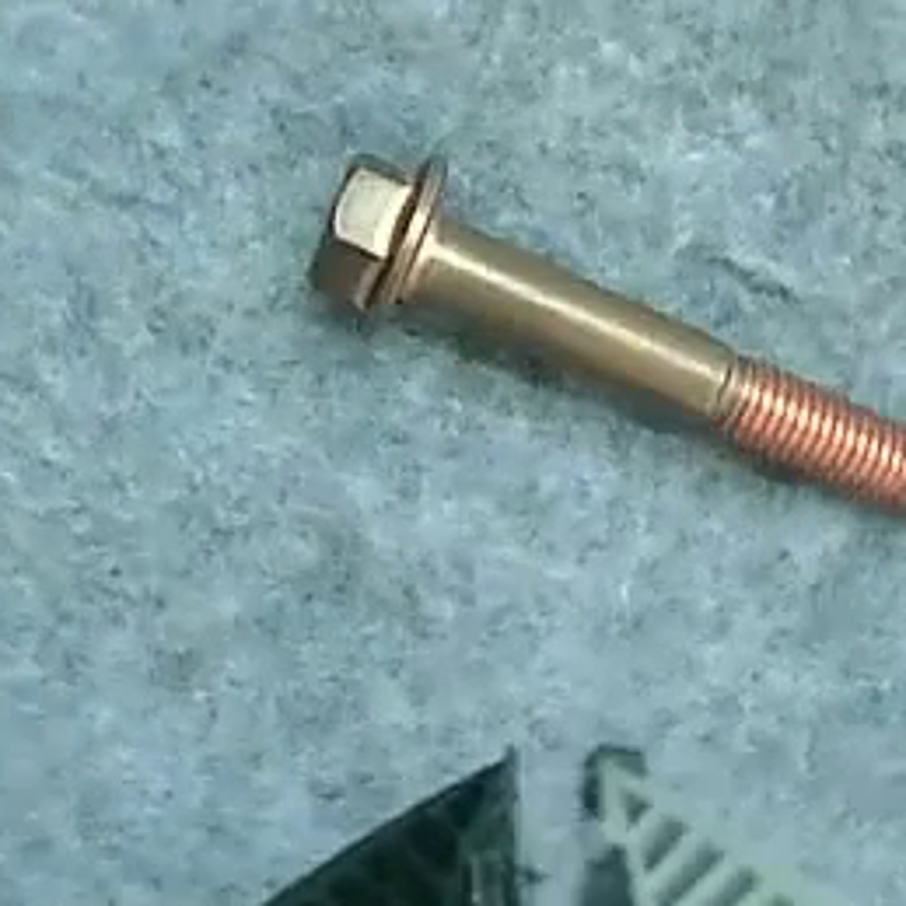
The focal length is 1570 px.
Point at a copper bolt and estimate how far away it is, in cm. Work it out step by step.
Pixel: (386, 253)
Endpoints: (330, 211), (894, 420)
Size in pixels = √((894 − 330)² + (420 − 211)²) = 601 px
Physical size ≈ 6.7 cm
Distance = focal length × physical size ÷ size in pixels = 1570 × 6.7 ÷ 601 = 17.5 cm
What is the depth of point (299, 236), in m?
0.175
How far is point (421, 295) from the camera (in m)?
0.165
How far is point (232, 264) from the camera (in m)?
0.176
